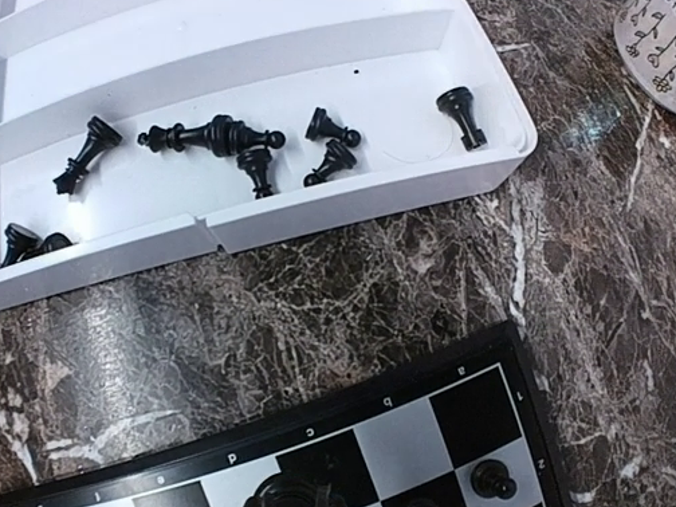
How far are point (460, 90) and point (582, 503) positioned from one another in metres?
0.202

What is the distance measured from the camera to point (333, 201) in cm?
16.7

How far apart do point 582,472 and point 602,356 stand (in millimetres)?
56

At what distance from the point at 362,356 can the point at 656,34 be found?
0.773 ft

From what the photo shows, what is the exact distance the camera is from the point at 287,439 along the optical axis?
0.163 m

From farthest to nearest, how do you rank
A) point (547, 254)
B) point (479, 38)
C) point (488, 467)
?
point (547, 254)
point (479, 38)
point (488, 467)

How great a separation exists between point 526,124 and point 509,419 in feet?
0.388

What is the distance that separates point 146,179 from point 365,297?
0.114 meters

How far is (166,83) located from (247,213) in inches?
3.52

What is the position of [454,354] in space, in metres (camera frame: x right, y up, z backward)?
(0.046, -0.039, -0.175)

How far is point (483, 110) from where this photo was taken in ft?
0.655

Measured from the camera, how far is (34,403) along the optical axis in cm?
17.5

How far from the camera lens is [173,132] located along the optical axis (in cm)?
19.2

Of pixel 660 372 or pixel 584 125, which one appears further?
pixel 584 125

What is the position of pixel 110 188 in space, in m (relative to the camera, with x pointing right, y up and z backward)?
(-0.107, 0.032, -0.198)

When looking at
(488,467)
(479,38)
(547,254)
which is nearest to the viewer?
(488,467)

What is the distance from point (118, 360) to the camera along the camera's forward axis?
0.601 feet

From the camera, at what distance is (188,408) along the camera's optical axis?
7.09 inches

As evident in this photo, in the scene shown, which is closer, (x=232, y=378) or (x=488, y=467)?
(x=488, y=467)

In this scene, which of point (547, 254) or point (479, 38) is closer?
point (479, 38)

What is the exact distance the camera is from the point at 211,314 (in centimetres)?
19.1

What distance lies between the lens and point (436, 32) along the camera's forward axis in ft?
0.690

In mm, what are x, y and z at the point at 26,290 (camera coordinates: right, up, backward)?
(-136, -15, -168)
